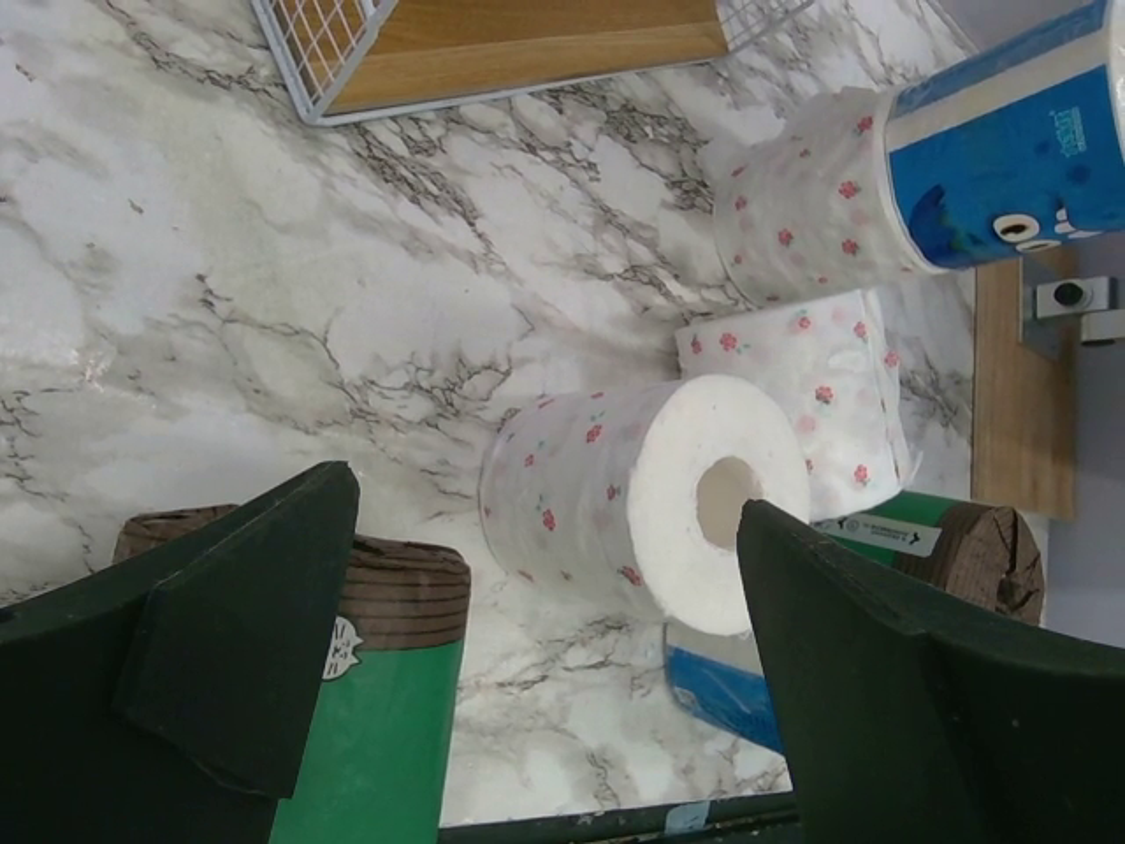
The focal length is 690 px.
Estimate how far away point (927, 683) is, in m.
0.070
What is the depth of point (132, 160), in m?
0.263
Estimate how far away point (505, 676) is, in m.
0.348
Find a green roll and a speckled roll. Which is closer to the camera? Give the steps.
Green roll: pixel (380, 704), depth ≈ 20.5 cm
Speckled roll: pixel (633, 493), depth ≈ 25.4 cm
Compare the depths: 20.5 < 25.4
Closer: green roll
